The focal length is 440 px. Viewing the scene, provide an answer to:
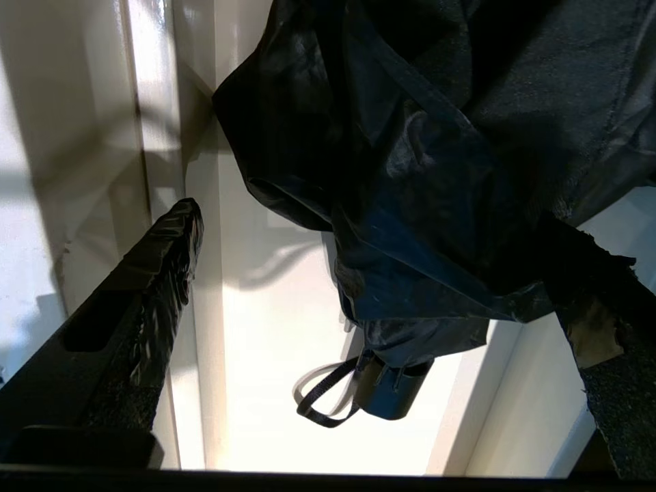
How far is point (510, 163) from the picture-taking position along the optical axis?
126 millimetres

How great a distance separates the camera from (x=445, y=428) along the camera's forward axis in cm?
31.1

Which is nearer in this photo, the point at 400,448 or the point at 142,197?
the point at 142,197

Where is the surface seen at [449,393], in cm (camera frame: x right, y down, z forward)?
(8.1, 9.9, 29.4)

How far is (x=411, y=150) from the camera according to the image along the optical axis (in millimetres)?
122

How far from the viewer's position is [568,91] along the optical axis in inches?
4.60

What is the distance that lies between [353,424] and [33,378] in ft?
0.870

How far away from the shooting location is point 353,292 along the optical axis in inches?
6.54

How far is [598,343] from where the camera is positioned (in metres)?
0.093

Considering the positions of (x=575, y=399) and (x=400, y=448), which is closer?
(x=575, y=399)

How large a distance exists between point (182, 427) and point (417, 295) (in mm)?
126

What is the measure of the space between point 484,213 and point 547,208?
0.078 feet

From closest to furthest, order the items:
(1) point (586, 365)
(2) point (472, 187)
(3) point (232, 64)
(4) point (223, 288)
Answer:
(1) point (586, 365), (2) point (472, 187), (3) point (232, 64), (4) point (223, 288)

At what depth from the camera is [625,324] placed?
84mm

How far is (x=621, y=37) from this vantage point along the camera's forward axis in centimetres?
11.0

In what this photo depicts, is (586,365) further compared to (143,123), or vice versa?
(143,123)

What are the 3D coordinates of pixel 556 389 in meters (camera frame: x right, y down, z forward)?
(0.122, 0.077, 0.233)

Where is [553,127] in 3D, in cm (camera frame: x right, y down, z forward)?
(6.3, -3.3, 12.2)

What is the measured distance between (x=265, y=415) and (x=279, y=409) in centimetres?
1.1

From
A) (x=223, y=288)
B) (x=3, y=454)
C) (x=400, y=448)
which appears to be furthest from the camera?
(x=400, y=448)

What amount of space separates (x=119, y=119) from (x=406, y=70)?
75 millimetres

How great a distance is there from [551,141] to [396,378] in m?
0.146

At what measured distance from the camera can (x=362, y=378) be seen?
0.245 meters
